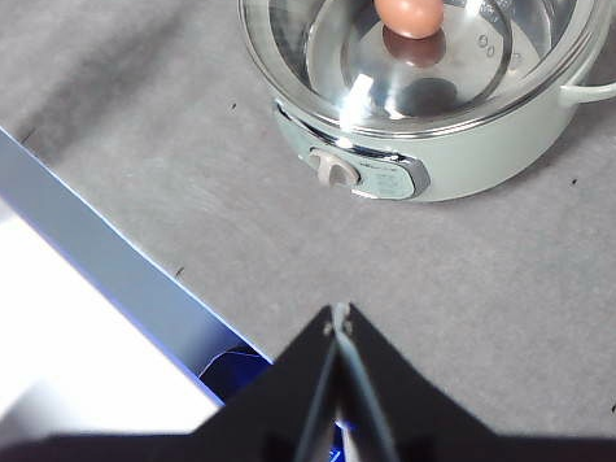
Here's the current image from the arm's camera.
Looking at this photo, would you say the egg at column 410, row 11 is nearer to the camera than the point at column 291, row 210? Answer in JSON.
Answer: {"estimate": true}
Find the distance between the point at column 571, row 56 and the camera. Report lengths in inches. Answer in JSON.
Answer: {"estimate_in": 13.1}
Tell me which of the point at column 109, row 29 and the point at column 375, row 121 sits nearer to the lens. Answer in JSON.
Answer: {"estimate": "point at column 375, row 121"}
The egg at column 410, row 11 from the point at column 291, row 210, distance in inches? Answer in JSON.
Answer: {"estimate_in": 7.4}
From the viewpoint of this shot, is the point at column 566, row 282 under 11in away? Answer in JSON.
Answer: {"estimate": false}
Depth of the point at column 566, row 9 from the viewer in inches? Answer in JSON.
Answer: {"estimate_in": 14.7}
